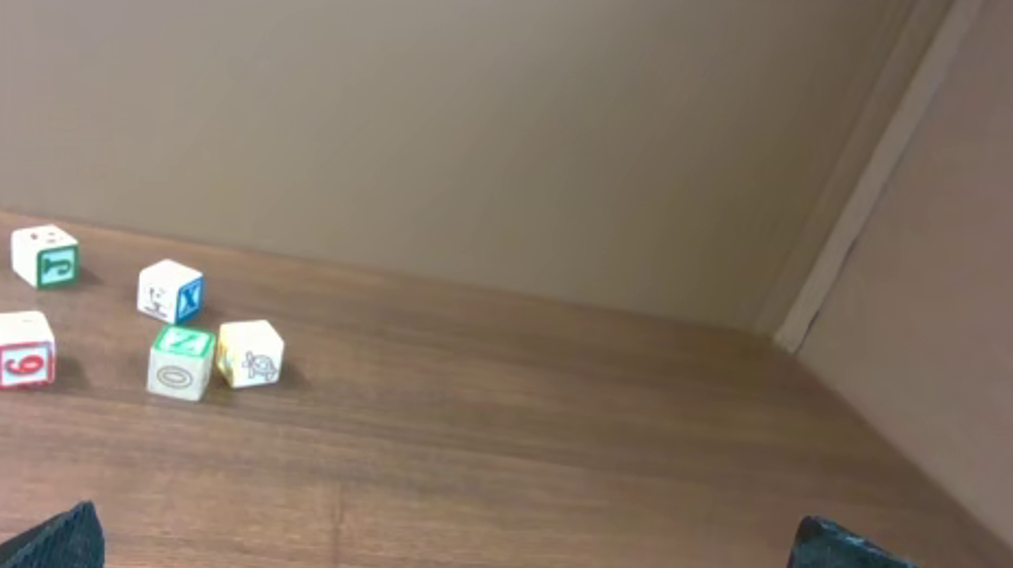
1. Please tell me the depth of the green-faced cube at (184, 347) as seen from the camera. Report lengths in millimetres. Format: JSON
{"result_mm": 403}
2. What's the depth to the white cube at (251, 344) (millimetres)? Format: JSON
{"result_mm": 428}
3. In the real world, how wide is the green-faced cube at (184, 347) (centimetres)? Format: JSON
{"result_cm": 3.4}
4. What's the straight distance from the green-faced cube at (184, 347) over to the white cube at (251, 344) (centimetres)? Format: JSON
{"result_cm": 4.0}
